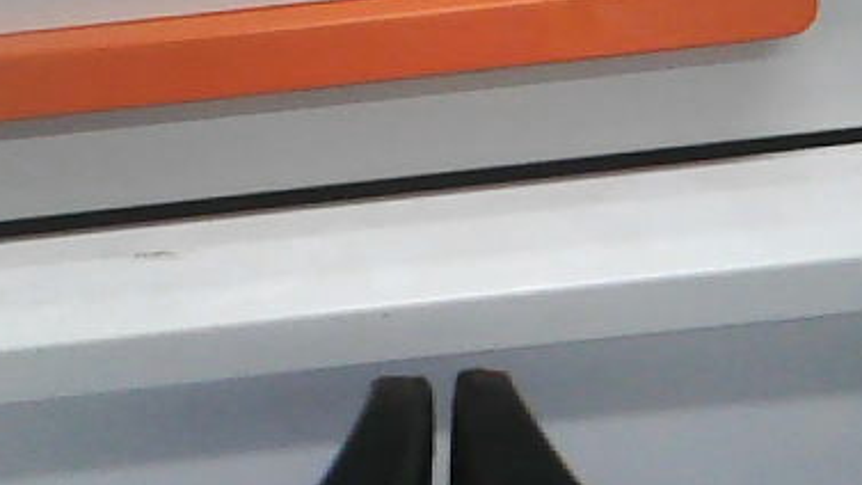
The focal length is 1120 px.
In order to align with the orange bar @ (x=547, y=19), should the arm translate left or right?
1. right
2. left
1
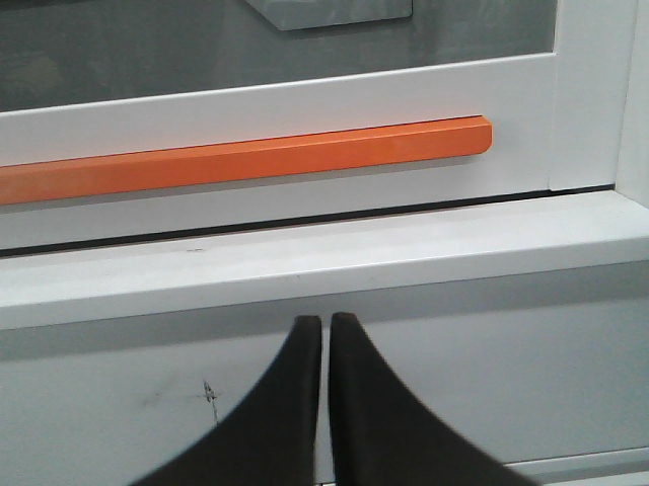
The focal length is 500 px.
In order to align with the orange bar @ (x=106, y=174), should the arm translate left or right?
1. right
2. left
2
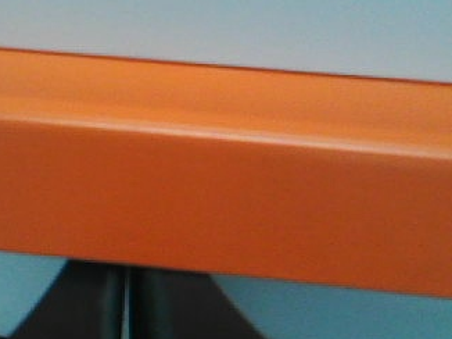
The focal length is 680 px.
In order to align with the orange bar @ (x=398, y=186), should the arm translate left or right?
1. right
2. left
1
